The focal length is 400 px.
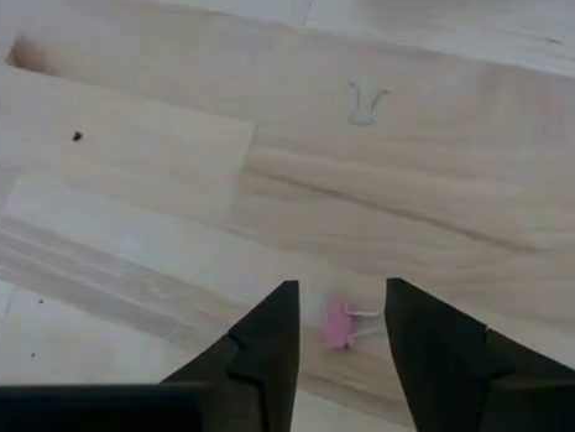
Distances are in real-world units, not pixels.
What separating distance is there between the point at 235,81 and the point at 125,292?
9.6 cm

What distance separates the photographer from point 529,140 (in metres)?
0.142

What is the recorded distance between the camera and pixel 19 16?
0.641 ft

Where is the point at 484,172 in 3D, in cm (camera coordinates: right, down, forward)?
(7.2, -1.6, 14.3)

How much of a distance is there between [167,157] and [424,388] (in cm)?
13.1

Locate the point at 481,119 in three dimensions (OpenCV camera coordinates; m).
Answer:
(0.073, -0.036, 0.147)

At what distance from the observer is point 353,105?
0.157 metres

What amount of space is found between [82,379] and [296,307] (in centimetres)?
11.0

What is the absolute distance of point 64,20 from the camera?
190 mm

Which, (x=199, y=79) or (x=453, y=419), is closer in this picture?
(x=453, y=419)

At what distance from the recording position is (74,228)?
0.548 ft

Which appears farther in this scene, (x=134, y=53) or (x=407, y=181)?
(x=134, y=53)

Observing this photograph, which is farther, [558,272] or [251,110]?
[251,110]

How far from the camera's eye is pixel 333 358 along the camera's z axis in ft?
0.456

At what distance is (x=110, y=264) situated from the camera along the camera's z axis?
6.34 inches

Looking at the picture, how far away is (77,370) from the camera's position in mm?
154

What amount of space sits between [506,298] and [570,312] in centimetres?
2.1

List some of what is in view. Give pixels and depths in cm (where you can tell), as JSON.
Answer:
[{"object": "wire paper clip", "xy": [364, 107]}, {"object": "small pink binder clip", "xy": [338, 324], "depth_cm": 14.1}]
